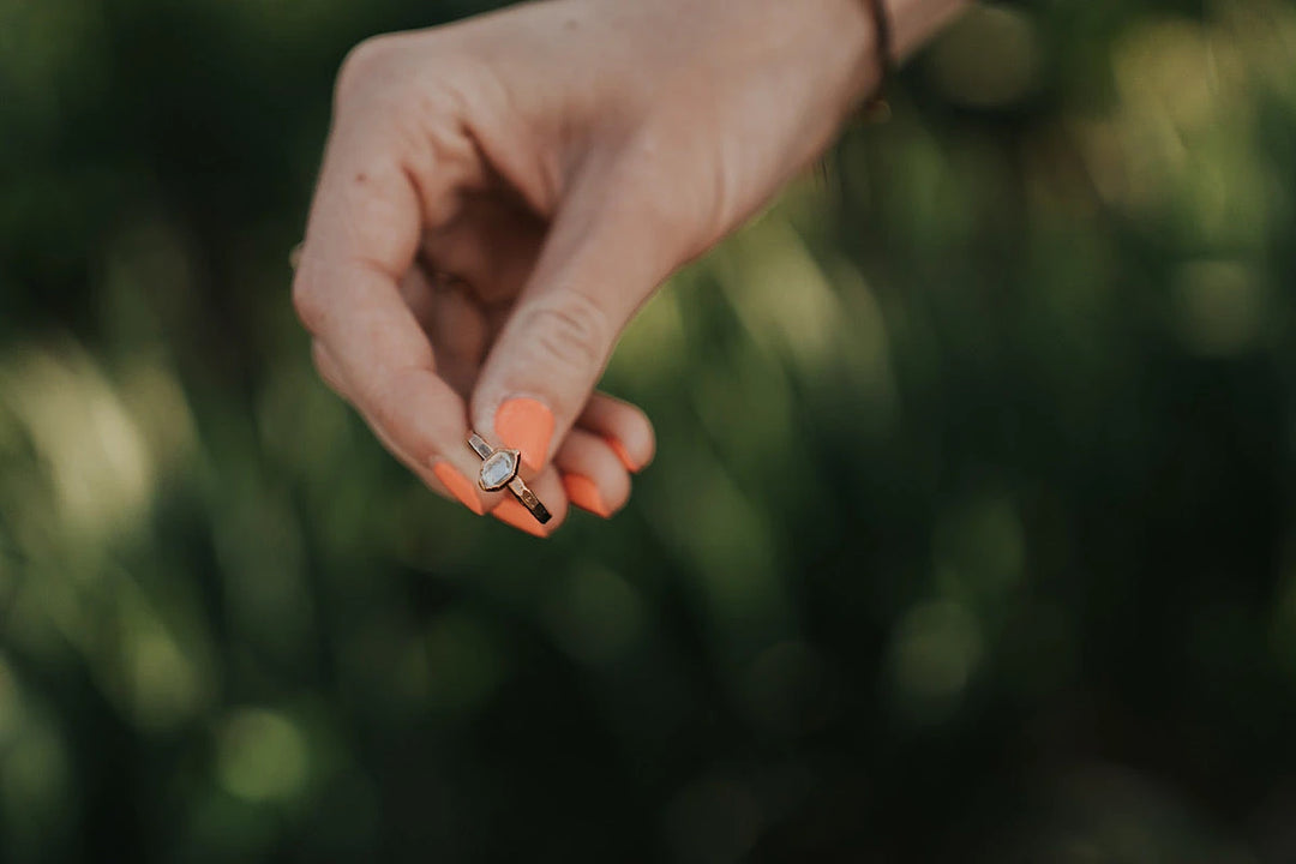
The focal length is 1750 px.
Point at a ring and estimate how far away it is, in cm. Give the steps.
Location: (505, 475)
Edge pixels: (469, 436), (547, 521)
Span in the image = √((547 - 469)² + (521 - 436)²) = 115 px
Physical span ≈ 1.9 cm
Distance = focal length · physical span / span in the image = 1750 · 1.9 / 115 = 28.9 cm
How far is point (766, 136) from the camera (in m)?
0.38
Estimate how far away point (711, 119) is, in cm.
36.3
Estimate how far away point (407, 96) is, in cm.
34.2
